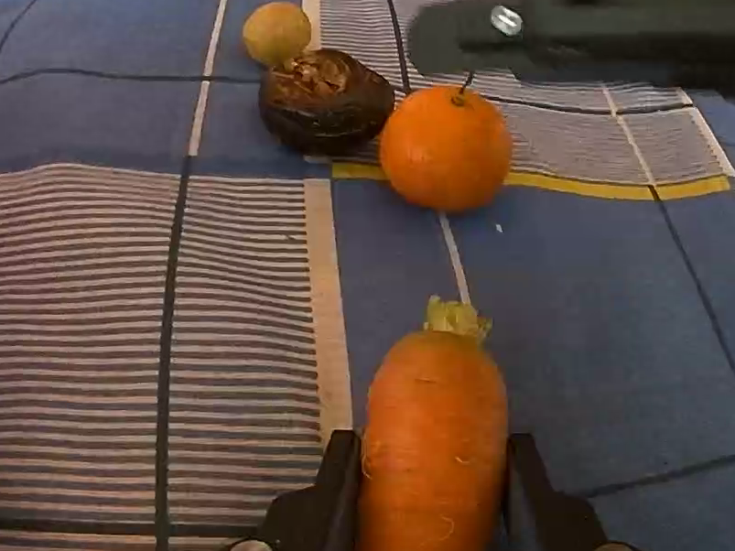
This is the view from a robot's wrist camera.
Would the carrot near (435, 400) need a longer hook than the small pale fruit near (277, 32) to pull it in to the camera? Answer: no
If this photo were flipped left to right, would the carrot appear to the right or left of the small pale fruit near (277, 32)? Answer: left
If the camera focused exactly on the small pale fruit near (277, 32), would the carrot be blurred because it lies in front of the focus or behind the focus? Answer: in front of the focus
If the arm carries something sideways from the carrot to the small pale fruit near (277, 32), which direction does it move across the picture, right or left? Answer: left
